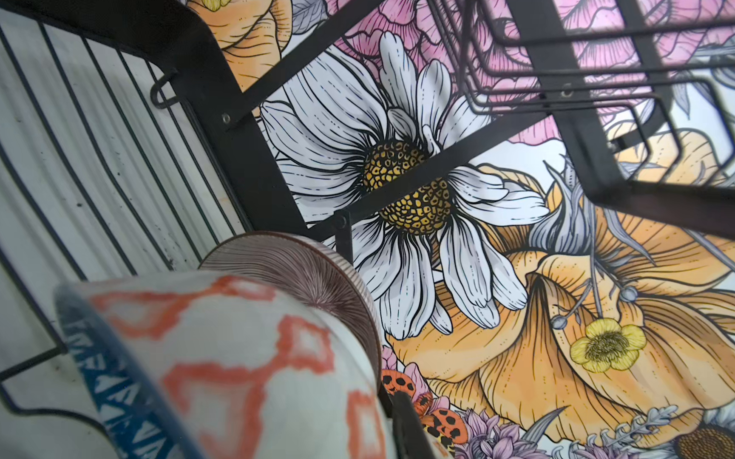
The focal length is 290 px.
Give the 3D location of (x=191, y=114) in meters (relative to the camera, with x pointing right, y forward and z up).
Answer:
(-0.133, 0.222, 0.081)

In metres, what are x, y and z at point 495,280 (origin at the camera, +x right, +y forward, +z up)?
(0.135, 0.297, -0.051)

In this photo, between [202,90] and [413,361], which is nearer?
[202,90]

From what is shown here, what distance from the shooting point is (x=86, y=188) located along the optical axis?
0.514 feet

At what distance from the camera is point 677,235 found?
0.247 meters

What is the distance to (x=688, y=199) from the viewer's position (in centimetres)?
10.3

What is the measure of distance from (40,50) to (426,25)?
26.7 cm

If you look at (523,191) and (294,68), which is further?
(523,191)

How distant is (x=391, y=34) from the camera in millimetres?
276

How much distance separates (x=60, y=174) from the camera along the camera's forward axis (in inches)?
5.90

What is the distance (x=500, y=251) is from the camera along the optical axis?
0.290m

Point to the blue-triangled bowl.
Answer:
(237, 371)

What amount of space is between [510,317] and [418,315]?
3.90 inches

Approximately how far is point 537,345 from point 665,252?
0.456ft

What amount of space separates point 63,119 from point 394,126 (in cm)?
23.6

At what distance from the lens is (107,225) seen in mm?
158

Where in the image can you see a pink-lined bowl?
[299,269]

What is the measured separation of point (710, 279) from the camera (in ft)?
0.812

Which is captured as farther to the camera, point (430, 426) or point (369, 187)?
point (430, 426)
